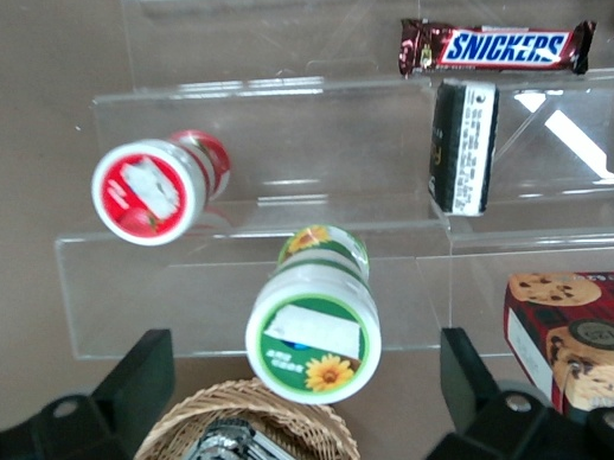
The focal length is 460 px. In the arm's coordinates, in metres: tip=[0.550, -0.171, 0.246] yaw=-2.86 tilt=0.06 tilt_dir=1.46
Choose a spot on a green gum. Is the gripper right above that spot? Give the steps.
Green gum: at (315, 319)
Going straight down, the gripper lands at: (314, 300)
Offset right in the image ~ 0.001 m
Offset up in the image ~ -0.008 m
Image right, in the arm's axes = (cos(yaw), sin(yaw)) = (cos(-2.86), sin(-2.86)) = (-0.961, -0.278)
Image up, in the arm's axes = (-sin(yaw), cos(yaw)) = (0.278, -0.961)
Move = offset right * image right + offset up * image up = 0.001 * (-0.961, -0.278) + (-0.008) * (0.278, -0.961) = (-0.003, 0.007) m
Goal = tip + move = (0.550, -0.171) + (-0.003, 0.007) = (0.547, -0.164) m
Length of the move = sqrt((-0.003)**2 + 0.007**2) = 0.008 m
Lined up (within 0.02 m)? 0.008 < 0.02, so yes
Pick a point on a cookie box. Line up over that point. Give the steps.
Cookie box: at (609, 346)
Going straight down, the gripper lands at: (314, 300)
Offset right in the image ~ 0.122 m
Offset up in the image ~ -0.027 m
Image right, in the arm's axes = (cos(yaw), sin(yaw)) = (cos(-2.86), sin(-2.86)) = (-0.961, -0.278)
Image up, in the arm's axes = (-sin(yaw), cos(yaw)) = (0.278, -0.961)
Move = offset right * image right + offset up * image up = 0.122 * (-0.961, -0.278) + (-0.027) * (0.278, -0.961) = (-0.125, -0.008) m
Goal = tip + move = (0.550, -0.171) + (-0.125, -0.008) = (0.425, -0.179) m
Length of the move = sqrt((-0.125)**2 + (-0.008)**2) = 0.125 m
Lined up before the move (within 0.02 m)? 0.125 >= 0.02, so no
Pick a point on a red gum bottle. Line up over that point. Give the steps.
Red gum bottle: at (158, 186)
Going straight down, the gripper lands at: (314, 300)
Offset right in the image ~ -0.084 m
Offset up in the image ~ 0.035 m
Image right, in the arm's axes = (cos(yaw), sin(yaw)) = (cos(-2.86), sin(-2.86)) = (-0.961, -0.278)
Image up, in the arm's axes = (-sin(yaw), cos(yaw)) = (0.278, -0.961)
Move = offset right * image right + offset up * image up = -0.084 * (-0.961, -0.278) + 0.035 * (0.278, -0.961) = (0.090, -0.010) m
Goal = tip + move = (0.550, -0.171) + (0.090, -0.010) = (0.640, -0.181) m
Length of the move = sqrt(0.090**2 + (-0.010)**2) = 0.091 m
Lined up before the move (within 0.02 m)? 0.091 >= 0.02, so no
